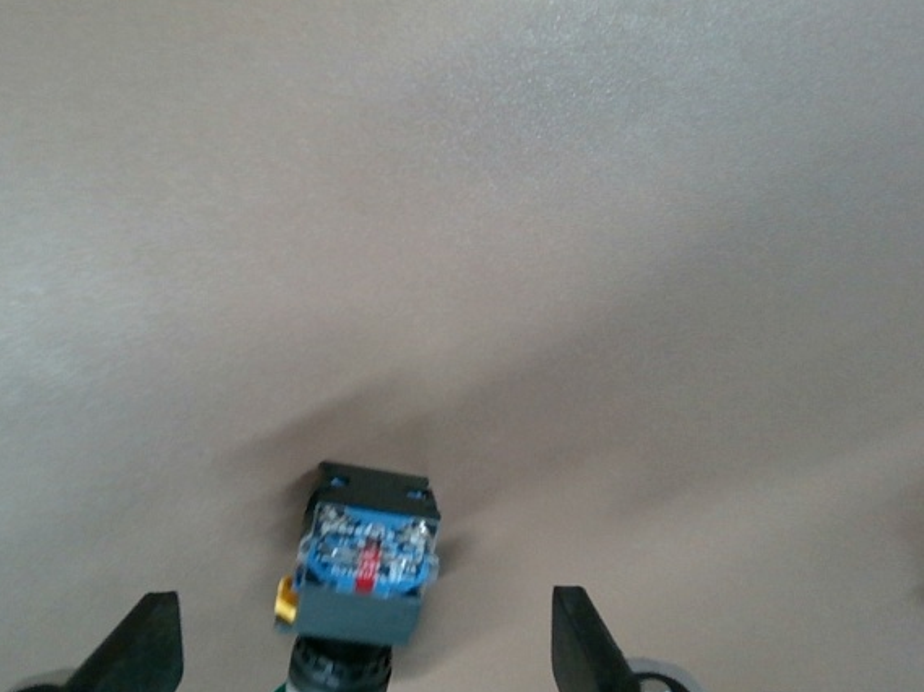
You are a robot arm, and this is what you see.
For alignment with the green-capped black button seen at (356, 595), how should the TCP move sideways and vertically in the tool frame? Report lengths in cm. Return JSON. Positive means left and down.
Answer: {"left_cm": 0.3, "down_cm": -0.3}
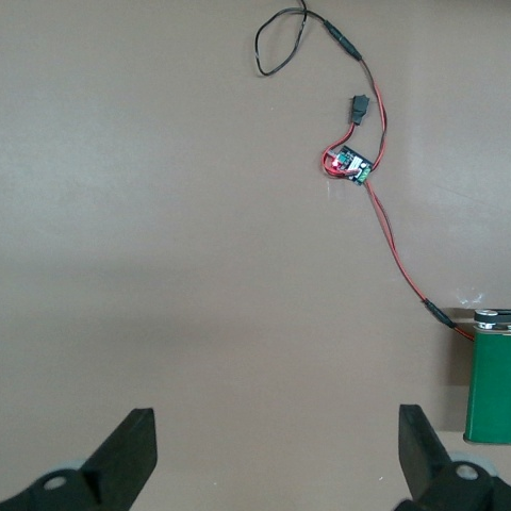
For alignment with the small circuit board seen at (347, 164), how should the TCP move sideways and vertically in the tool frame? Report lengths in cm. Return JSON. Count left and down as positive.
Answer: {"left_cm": -6.7, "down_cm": -15.7}
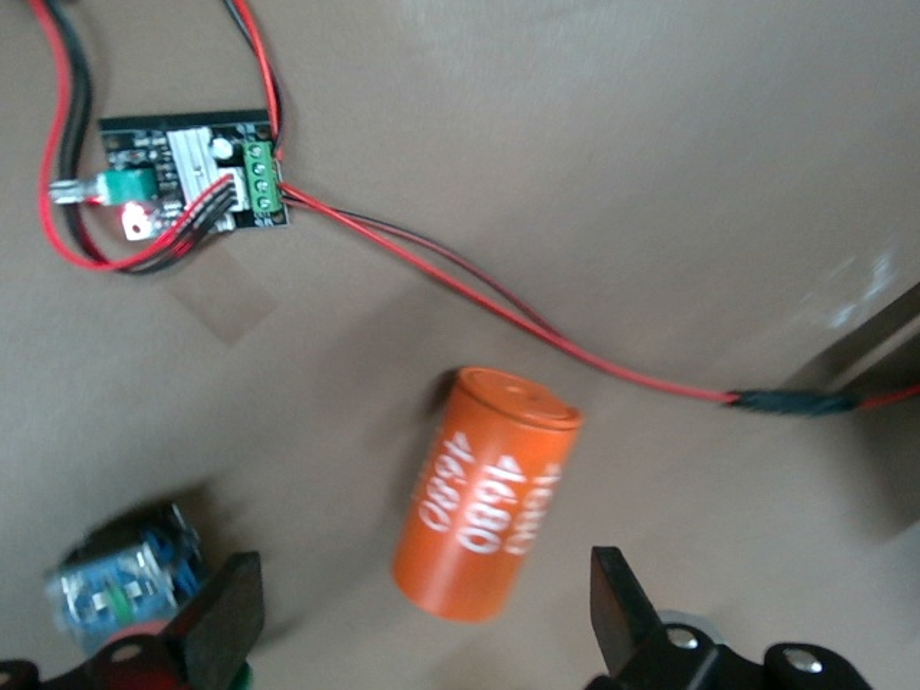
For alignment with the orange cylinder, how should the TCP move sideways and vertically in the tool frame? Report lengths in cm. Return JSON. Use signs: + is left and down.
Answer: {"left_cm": -1.8, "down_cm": -1.4}
